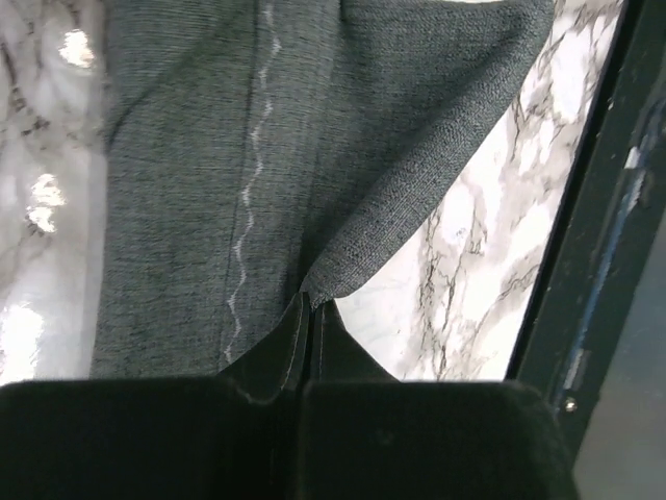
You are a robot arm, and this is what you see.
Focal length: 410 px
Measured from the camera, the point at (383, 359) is 233mm away.
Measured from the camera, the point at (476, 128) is 146mm away.
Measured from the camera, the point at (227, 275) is 165mm away.
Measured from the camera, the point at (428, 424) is 32mm away.
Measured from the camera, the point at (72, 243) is 147mm away.
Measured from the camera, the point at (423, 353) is 248mm away.
